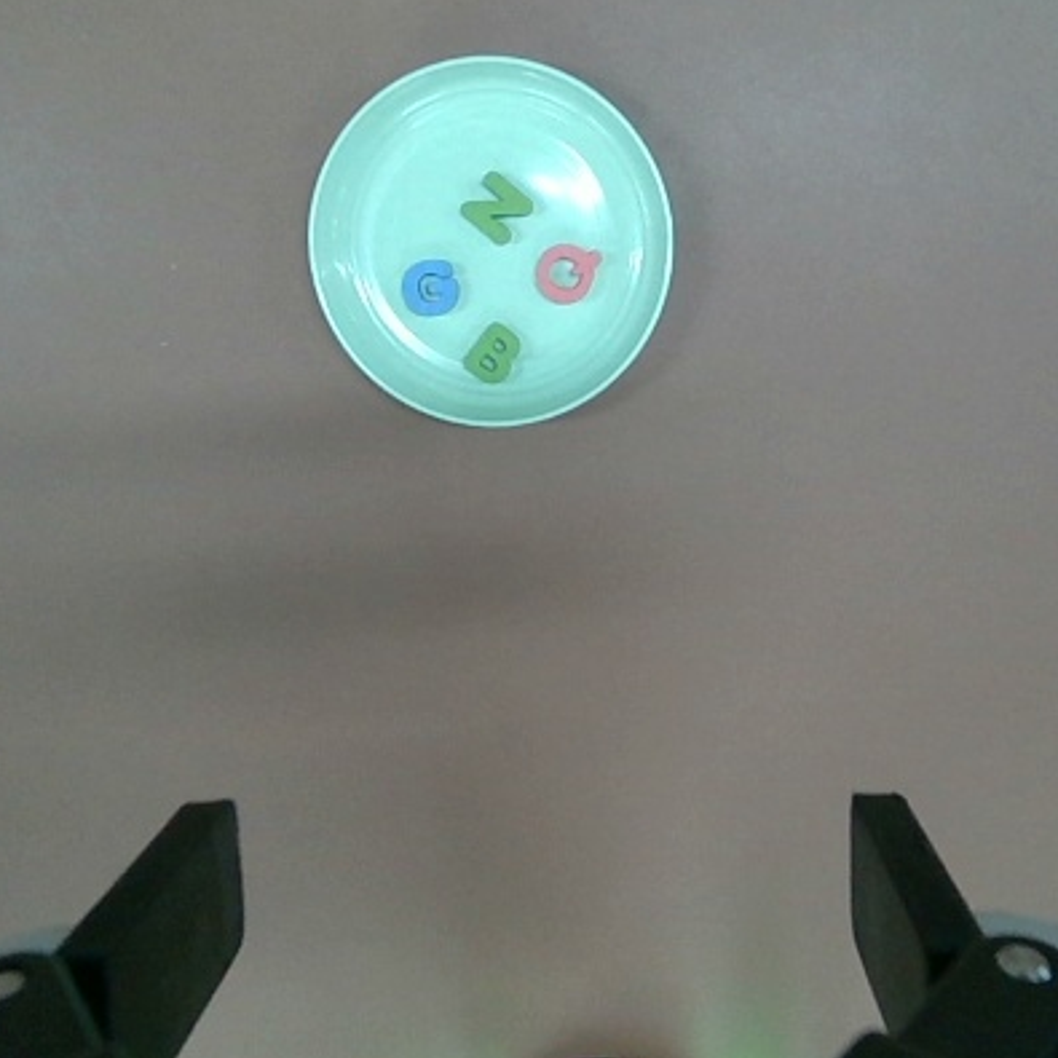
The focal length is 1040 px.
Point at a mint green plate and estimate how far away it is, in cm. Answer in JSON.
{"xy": [491, 220], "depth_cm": 58.0}
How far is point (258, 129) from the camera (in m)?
0.577
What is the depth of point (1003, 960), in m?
0.104
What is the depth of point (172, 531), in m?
0.622
